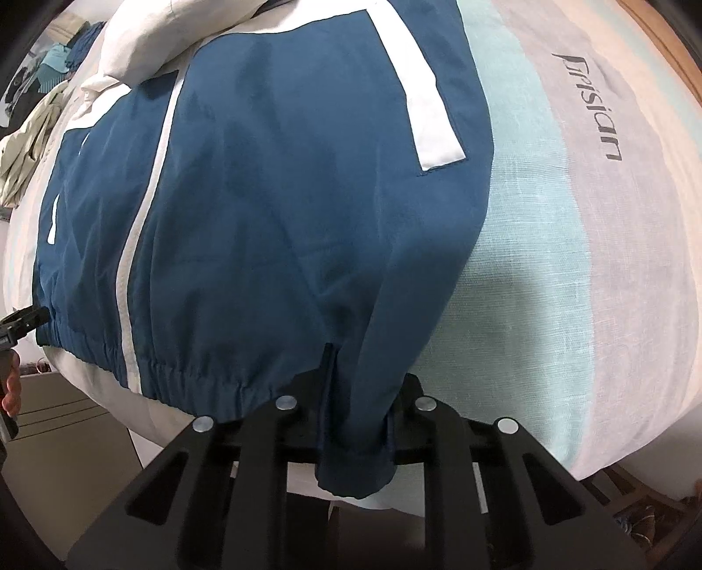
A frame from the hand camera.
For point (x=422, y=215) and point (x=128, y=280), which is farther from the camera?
point (x=128, y=280)

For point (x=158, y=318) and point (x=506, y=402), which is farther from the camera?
point (x=158, y=318)

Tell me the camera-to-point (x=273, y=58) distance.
12.7 centimeters

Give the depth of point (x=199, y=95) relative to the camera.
13.3 centimeters

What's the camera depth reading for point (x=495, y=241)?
11.4 centimeters

